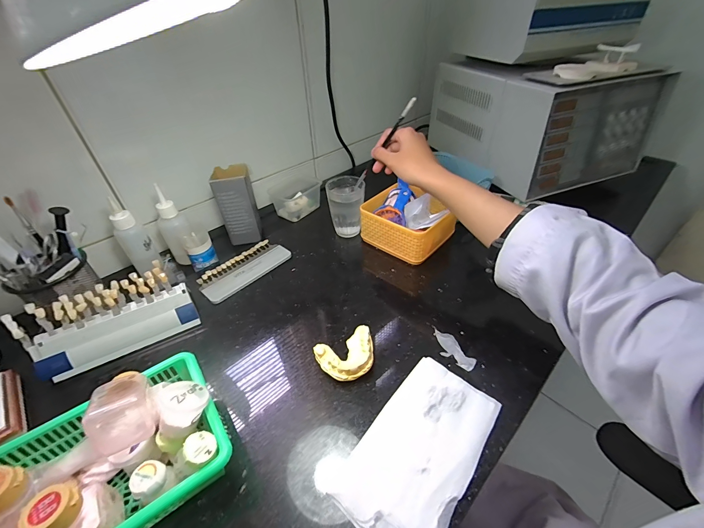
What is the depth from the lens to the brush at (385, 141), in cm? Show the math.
Edge pixels: (415, 97), (355, 189)
Physical span across the line of sight ~ 17.0 cm
Span in the image = sqrt((415 - 355)**2 + (189 - 97)**2) = 110 px
Focal length ~ 310 px
Depth = focal length * physical span / span in the image = 310 * 17.0 / 110 = 47.9 cm
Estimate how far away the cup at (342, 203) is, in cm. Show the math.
Edge pixels: (345, 175), (344, 238)
Physical span across the line of sight ~ 11.5 cm
Span in the image = sqrt((345 - 344)**2 + (238 - 175)**2) = 63 px
Depth = focal length * physical span / span in the image = 310 * 11.5 / 63 = 56.6 cm
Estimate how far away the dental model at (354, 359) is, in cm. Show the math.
Edge pixels: (316, 361), (371, 337)
Physical span across the line of sight ~ 7.2 cm
Span in the image = sqrt((371 - 316)**2 + (361 - 337)**2) = 60 px
Depth = focal length * physical span / span in the image = 310 * 7.2 / 60 = 37.2 cm
